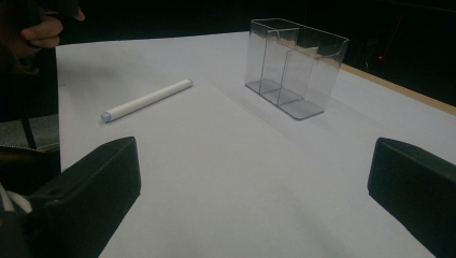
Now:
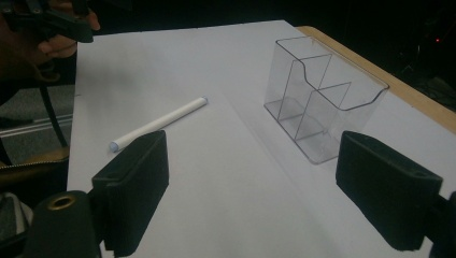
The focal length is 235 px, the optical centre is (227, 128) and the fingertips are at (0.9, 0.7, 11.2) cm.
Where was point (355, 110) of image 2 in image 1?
[326, 58]
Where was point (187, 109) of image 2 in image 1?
[175, 87]
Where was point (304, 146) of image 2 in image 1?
[287, 109]
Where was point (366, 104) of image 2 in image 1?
[334, 54]
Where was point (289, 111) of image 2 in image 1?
[268, 87]
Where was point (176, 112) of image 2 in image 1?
[165, 90]
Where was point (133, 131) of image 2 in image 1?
[124, 104]
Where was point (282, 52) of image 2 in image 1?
[257, 27]
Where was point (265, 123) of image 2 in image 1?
[248, 96]
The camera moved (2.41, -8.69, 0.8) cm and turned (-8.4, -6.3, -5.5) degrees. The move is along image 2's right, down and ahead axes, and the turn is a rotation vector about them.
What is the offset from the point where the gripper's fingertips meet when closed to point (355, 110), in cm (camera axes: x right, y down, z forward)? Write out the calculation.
Match in image 1: (326, 58)
Lens distortion: small
With the camera's turn undone = (326, 58) rotated by (8.4, 6.3, 5.5) degrees = (374, 26)
Shift in y = 26 - 110 = -84 px
Pixels from centre = 26 - 128 = -102 px
Depth = (focal length * move down - pixels from centre * move ahead) / shift = (235 * (-8.69) - (-102) * 0.8) / (-84) = (-2042.15 - (-81.6)) / (-84) = -1960.55 / (-84) = 23.3 cm
Right of the camera ≈ 12.8 cm
Down from the camera ≈ -1.9 cm
Offset = (right, down, depth) - fingertips = (12.8, -1.9, 23.3) - (0.9, 0.7, 11.2) = (11.9, -2.6, 12.1) cm
If I closed now, would that point be between the fingertips? no
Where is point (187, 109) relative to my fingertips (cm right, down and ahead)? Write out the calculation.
Match in image 1: (175, 87)
Lens distortion: small
With the camera's turn undone = (175, 87) rotated by (8.4, 6.3, 5.5) degrees = (206, 48)
Shift in y = 48 - 109 = -61 px
Pixels from centre = 48 - 128 = -80 px
Depth = (focal length * move down - pixels from centre * move ahead) / shift = (235 * (-8.69) - (-80) * 0.8) / (-61) = (-2042.15 - (-64)) / (-61) = -1978.15 / (-61) = 32.4 cm
Right of the camera = (x - centre x) * depth / focal length = (187 - 227) * 32.4 / 235 = -5.5 cm
Down from the camera = (y - centre y) * depth / focal length = (109 - 128) * 32.4 / 235 = -2.6 cm
Offset = (right, down, depth) - fingertips = (-5.5, -2.6, 32.4) - (0.9, 0.7, 11.2) = (-6.4, -3.3, 21.2) cm
If I closed now, would that point be between the fingertips? no
